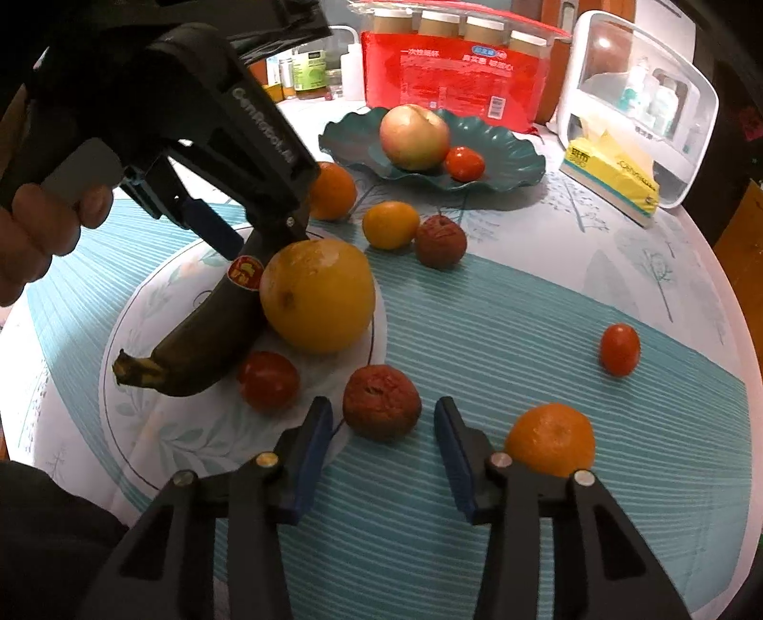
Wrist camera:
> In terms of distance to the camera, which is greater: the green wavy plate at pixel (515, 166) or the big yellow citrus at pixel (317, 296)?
The green wavy plate
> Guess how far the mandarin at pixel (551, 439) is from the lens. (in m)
0.089 m
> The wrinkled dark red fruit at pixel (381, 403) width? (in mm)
31 mm
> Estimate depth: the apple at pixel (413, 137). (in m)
0.202 m
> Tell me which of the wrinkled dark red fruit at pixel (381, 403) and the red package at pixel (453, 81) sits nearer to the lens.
The wrinkled dark red fruit
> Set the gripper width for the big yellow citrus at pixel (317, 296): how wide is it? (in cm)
5.0 cm
